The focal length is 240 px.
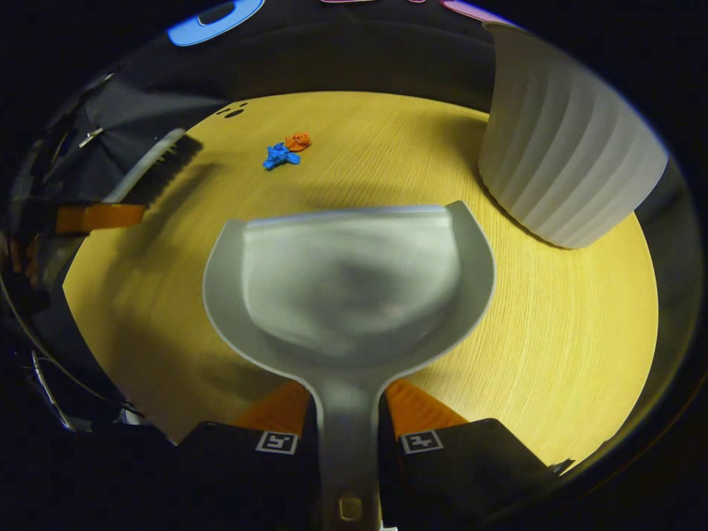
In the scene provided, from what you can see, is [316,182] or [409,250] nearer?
[409,250]

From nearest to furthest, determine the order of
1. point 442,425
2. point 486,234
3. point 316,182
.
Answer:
1. point 442,425
2. point 486,234
3. point 316,182

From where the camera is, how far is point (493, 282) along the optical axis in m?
0.116

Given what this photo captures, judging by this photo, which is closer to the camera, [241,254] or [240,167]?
[241,254]

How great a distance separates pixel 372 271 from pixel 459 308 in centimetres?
6.6

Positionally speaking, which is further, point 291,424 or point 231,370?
point 231,370

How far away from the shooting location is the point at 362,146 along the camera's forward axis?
0.854ft

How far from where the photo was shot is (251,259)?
0.571 feet

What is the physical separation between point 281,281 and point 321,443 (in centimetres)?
12.6

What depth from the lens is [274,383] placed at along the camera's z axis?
0.141m

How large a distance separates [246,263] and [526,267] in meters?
0.238

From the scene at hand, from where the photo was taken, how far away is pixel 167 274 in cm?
19.5

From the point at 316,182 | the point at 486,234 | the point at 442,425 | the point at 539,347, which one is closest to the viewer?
the point at 442,425

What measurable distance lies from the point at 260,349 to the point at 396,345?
8.4 cm

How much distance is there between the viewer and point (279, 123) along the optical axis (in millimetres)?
320

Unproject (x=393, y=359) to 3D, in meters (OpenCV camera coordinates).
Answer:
(0.025, 0.065, 0.132)

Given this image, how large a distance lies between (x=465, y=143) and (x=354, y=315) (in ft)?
0.984

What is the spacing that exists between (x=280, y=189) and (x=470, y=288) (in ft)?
0.691

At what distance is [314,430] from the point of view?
0.070m

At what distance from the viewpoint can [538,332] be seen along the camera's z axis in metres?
0.139

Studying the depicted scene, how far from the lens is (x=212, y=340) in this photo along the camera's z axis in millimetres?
160

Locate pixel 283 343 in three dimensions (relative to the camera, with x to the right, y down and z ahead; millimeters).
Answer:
(-46, 58, 142)

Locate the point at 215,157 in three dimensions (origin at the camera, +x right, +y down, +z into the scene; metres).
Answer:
(-0.217, -0.198, 0.290)
